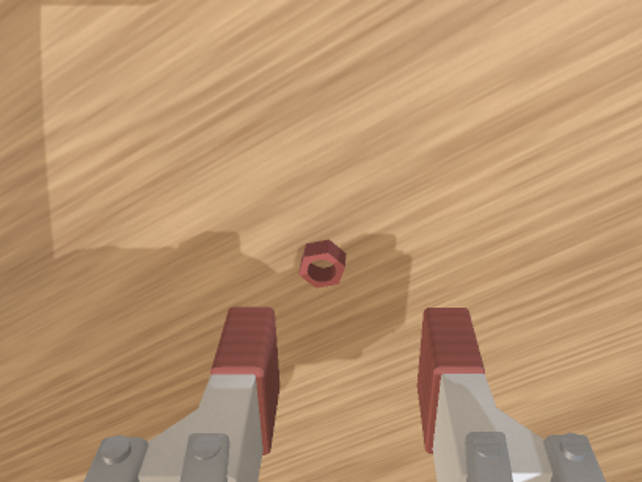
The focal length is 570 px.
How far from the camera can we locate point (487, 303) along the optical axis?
19.0cm

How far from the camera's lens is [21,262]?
0.192 m

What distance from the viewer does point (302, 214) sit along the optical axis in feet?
0.566

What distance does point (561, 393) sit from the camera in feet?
0.707

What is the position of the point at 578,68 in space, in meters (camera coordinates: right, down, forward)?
(0.066, -0.044, 0.138)

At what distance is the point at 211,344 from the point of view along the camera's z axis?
8.28 inches

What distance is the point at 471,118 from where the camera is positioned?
149mm

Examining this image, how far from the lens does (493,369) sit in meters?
0.210

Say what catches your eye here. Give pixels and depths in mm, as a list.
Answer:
- nut (322, 272): 183 mm

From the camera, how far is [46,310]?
20.5 cm

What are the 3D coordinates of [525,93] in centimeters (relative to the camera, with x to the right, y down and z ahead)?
(5.4, -3.9, 14.3)
